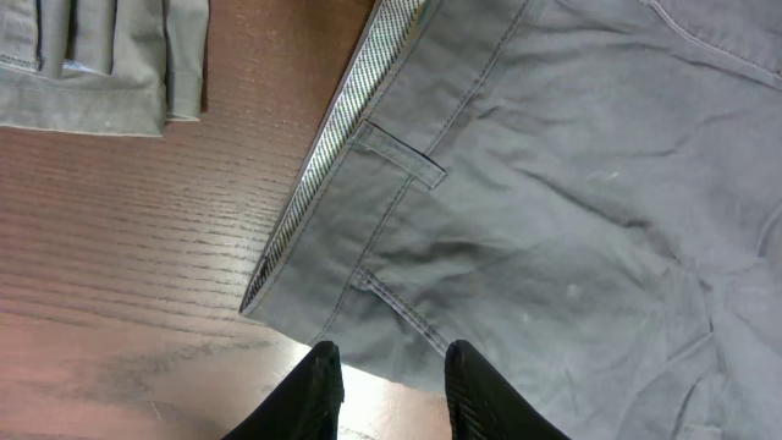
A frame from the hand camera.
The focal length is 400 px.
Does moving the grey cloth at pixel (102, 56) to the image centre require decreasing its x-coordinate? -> no
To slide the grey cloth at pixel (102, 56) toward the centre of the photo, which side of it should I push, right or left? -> left
